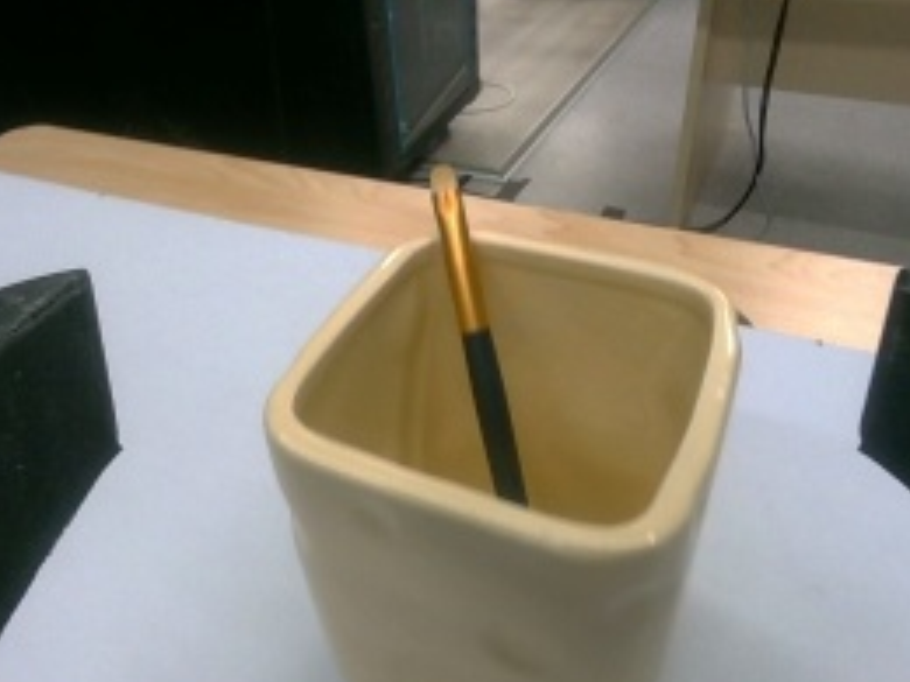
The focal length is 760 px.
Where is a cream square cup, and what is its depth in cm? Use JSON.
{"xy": [491, 603], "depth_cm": 13.7}
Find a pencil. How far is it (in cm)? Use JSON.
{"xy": [488, 389], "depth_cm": 18.0}
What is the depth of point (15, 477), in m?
0.072
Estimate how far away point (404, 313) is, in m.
0.188
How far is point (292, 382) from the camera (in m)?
0.154
